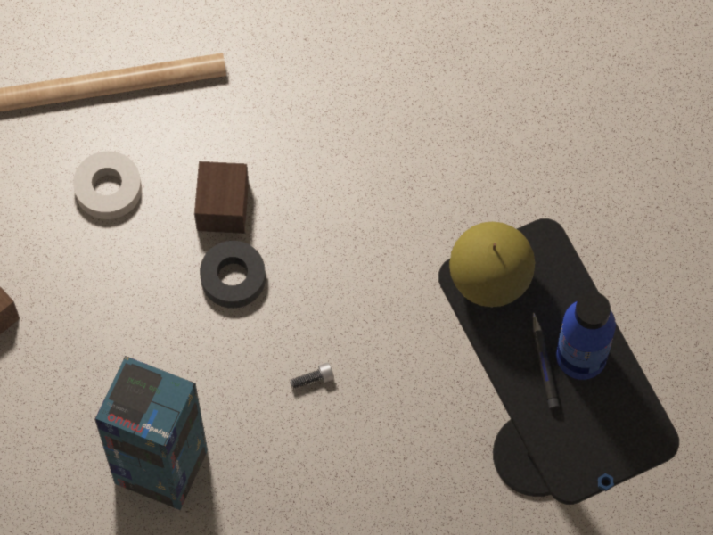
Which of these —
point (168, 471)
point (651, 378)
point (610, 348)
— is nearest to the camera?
point (610, 348)

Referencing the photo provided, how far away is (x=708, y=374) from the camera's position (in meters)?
2.501

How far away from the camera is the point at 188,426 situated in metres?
2.328

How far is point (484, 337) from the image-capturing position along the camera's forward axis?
221.3 cm

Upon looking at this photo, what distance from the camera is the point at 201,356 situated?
2.509 m

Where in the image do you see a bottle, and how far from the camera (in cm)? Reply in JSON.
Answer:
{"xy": [585, 336], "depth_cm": 211.4}

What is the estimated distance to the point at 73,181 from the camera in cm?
256.4

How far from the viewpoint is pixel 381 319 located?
8.282ft

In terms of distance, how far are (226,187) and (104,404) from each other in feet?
1.133

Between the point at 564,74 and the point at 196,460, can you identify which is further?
the point at 564,74

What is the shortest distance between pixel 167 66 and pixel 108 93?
0.069 metres

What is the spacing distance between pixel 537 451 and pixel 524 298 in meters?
0.147

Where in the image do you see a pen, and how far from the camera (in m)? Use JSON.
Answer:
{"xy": [544, 366], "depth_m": 2.192}

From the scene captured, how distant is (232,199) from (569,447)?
52.9 cm

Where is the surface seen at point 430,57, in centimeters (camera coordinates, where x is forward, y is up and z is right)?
(264.1, 22.7, 8.0)

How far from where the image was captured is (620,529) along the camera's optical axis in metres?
2.438

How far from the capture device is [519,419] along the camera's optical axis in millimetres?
2183

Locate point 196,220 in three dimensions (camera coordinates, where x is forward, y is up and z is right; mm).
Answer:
(2537, 49, -166)

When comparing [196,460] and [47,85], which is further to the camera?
[47,85]
